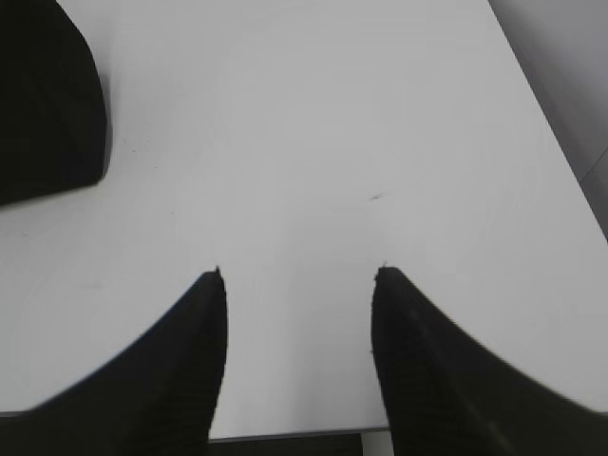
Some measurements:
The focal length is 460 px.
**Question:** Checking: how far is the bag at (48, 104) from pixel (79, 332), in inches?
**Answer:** 6.4 inches

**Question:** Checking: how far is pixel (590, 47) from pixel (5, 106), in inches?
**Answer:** 18.5 inches

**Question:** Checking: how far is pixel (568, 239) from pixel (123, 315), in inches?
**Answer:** 13.1 inches

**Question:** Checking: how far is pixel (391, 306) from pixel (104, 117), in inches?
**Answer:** 15.7 inches

